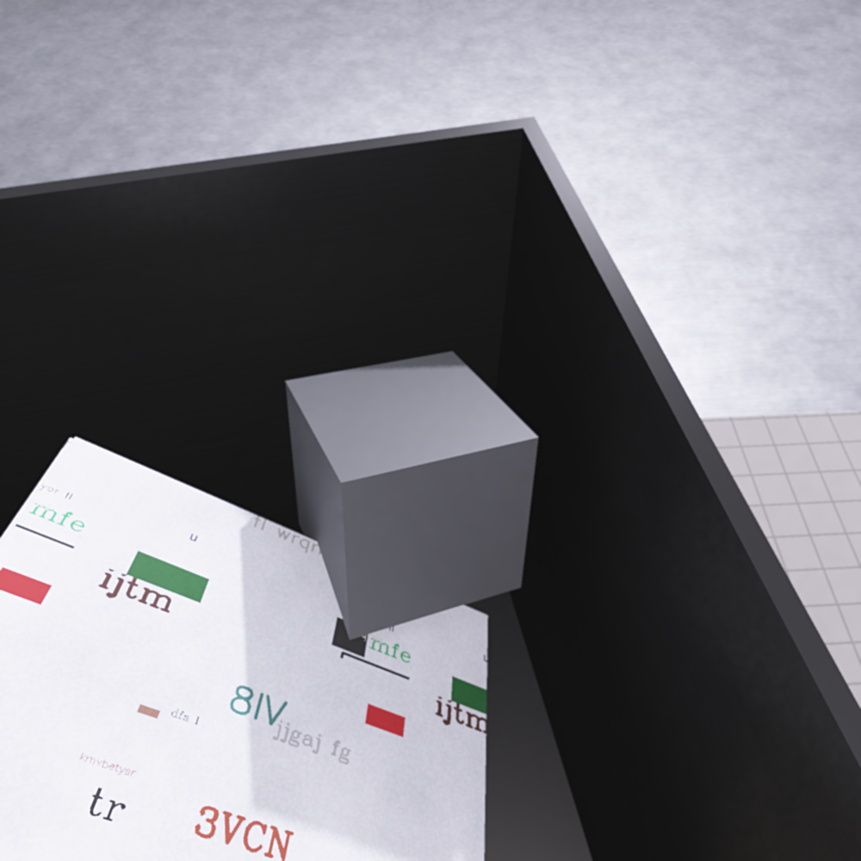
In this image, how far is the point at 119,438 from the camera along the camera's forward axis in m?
0.28

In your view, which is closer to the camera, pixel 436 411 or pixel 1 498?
pixel 436 411

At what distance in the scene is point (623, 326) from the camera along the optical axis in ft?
0.56

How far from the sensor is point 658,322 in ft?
4.40

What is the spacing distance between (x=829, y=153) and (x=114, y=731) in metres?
1.89

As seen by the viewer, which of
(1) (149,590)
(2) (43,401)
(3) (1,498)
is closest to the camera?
(1) (149,590)

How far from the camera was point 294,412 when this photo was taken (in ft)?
0.63

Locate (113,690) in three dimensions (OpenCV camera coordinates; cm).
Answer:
(-6.2, 5.1, 14.5)

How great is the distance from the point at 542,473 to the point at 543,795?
0.14 meters

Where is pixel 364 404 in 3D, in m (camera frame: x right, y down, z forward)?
(-0.016, -0.006, 0.184)

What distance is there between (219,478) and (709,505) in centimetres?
22.3

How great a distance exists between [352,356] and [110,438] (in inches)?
3.81

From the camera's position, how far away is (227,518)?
0.613 ft

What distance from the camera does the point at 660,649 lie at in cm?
18.4

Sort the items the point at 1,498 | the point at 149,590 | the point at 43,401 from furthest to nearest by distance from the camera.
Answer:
the point at 1,498 → the point at 43,401 → the point at 149,590

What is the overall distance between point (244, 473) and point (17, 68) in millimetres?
2044

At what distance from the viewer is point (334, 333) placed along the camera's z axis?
0.862 feet

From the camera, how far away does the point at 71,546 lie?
16.0 cm

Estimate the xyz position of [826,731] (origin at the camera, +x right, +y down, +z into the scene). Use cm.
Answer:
(6.4, 4.9, 12.0)

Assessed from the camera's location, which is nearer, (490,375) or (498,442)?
(498,442)

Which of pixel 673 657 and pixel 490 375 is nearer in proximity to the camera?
pixel 673 657

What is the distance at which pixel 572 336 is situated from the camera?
205mm

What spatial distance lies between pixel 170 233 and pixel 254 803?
15.3cm
